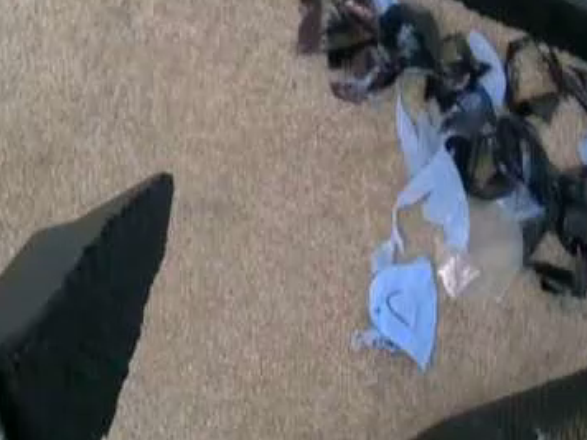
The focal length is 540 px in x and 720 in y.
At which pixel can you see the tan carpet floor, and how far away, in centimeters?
(60, 43), 38.8 centimeters

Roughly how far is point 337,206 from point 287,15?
123 mm

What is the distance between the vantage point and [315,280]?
1.249 ft

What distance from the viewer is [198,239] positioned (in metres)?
0.373

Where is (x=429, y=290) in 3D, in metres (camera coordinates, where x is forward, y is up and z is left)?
(0.389, -0.039, -0.101)

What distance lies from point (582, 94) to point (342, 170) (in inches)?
8.99

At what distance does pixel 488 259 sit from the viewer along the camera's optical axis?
395 millimetres

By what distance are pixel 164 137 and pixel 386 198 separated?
0.166 m

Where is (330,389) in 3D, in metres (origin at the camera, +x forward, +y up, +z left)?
(0.367, -0.087, -0.026)

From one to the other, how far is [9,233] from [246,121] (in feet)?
0.540

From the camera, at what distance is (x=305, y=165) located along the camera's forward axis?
0.398m

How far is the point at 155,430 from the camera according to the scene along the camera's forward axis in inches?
13.49

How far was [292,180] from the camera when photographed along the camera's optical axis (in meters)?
0.393

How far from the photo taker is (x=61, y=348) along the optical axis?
86 mm

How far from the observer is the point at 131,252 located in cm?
10.7
